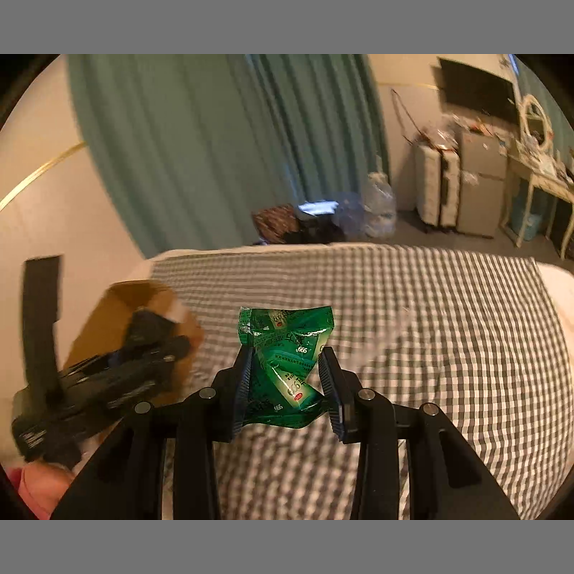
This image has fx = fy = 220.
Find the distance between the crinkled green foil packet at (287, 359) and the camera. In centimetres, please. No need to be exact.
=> 11 cm.
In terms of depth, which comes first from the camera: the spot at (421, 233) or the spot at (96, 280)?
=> The spot at (96, 280).
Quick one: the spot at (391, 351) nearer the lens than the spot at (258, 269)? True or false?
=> True.
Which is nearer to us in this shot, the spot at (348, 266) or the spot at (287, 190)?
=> The spot at (348, 266).
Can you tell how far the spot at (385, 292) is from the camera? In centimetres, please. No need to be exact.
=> 36 cm.
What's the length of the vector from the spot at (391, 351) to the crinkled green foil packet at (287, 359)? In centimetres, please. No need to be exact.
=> 23 cm.
